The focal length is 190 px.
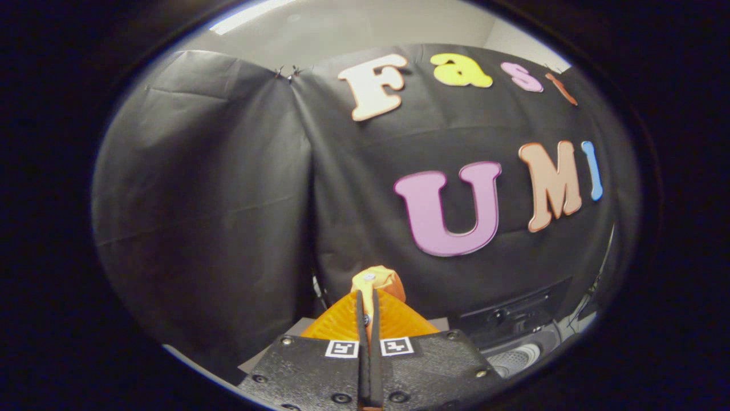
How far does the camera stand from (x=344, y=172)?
55.0 cm

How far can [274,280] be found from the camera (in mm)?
402

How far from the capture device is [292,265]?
0.45m

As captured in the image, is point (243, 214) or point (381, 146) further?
point (381, 146)

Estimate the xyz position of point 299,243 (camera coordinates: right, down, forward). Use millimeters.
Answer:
(-189, 95, 479)

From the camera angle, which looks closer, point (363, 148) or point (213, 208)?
point (213, 208)

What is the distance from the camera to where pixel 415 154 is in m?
0.49

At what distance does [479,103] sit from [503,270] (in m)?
0.61

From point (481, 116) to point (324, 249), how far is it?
26.86 inches

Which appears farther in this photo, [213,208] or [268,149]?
[268,149]

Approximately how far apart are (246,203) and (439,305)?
2.271ft

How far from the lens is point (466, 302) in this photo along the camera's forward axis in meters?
0.51

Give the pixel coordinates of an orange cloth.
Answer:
(373, 285)

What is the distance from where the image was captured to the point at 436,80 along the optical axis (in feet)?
1.41

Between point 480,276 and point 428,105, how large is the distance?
63.1cm

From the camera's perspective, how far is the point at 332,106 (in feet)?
1.75

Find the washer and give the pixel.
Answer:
[516,337]

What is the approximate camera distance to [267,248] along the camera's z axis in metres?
0.41

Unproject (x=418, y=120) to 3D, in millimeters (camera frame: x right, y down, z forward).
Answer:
(148, -310, 470)
